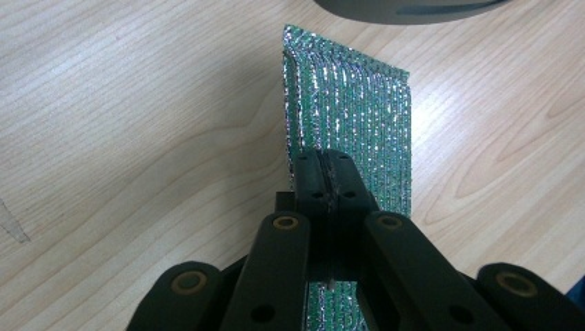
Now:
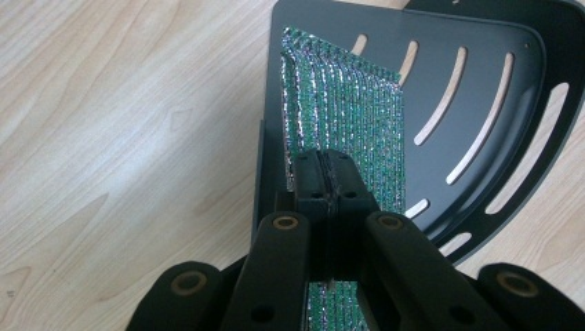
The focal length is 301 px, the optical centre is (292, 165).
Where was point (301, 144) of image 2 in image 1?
moved
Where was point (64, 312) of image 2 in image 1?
out of view
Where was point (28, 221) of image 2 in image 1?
out of view
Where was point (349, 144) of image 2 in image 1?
moved
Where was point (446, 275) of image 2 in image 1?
on the gripper
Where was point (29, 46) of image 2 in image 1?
out of view
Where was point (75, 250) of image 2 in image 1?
out of view
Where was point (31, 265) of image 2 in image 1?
out of view
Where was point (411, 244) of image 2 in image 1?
on the gripper
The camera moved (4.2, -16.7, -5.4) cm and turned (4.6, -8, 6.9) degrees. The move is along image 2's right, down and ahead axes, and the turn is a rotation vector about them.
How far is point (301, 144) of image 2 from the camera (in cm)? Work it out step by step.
In image 1: it moved, so can't triangulate
Depth by eye ≈ 12.8 cm
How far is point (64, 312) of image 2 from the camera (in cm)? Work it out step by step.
In image 1: out of view, so can't triangulate
Depth by eye ≈ 20.8 cm
